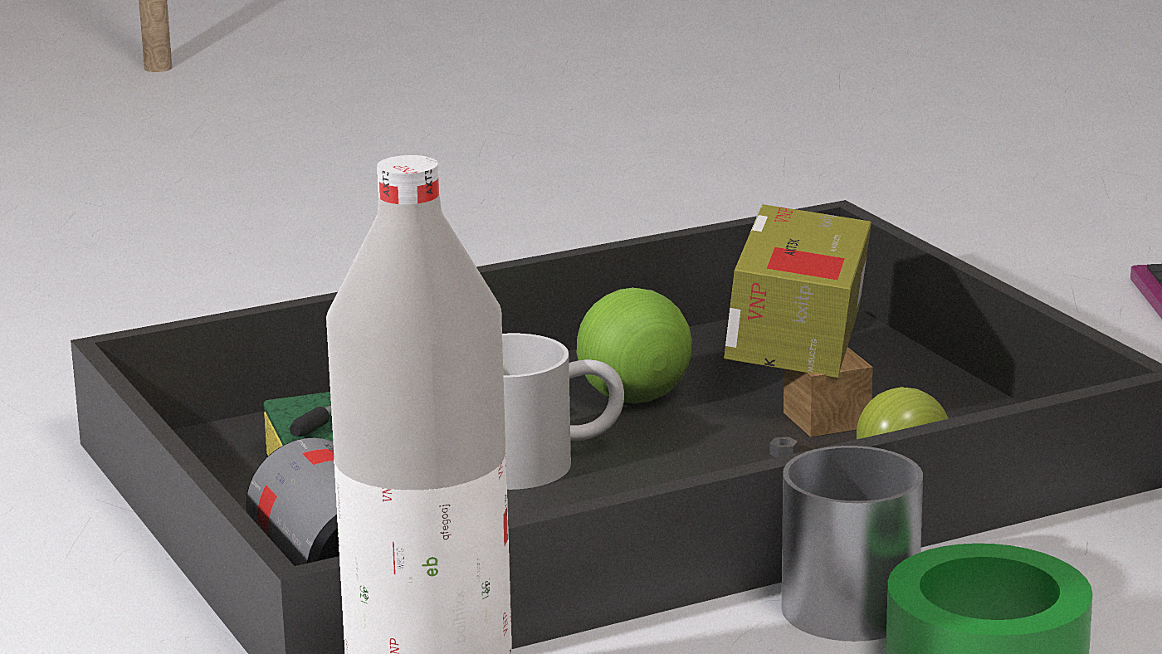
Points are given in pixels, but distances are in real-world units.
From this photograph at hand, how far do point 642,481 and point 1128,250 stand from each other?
58.9 centimetres

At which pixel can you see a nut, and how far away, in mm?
(783,446), 1686 mm

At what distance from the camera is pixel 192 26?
278.5cm

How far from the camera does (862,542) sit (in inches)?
56.60

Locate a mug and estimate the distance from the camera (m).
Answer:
(847, 538), 1.437 m

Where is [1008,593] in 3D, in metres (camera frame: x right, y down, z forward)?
(0.240, 0.150, 1.453)

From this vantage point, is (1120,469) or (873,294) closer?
(1120,469)

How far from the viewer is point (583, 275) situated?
1.859m

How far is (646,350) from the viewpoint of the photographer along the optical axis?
68.39 inches

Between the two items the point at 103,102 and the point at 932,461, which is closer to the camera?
the point at 932,461

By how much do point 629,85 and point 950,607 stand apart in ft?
3.816

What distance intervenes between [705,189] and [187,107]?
56.1 centimetres

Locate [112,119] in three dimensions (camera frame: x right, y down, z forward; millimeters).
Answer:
(-445, -197, 2460)

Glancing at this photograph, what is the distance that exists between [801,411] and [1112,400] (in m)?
0.222

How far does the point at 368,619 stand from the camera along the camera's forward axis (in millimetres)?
1326

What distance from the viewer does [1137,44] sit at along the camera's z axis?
2.648 meters

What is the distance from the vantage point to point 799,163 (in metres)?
2.291

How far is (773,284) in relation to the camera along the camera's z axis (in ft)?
5.543

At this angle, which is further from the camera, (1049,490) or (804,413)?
(804,413)
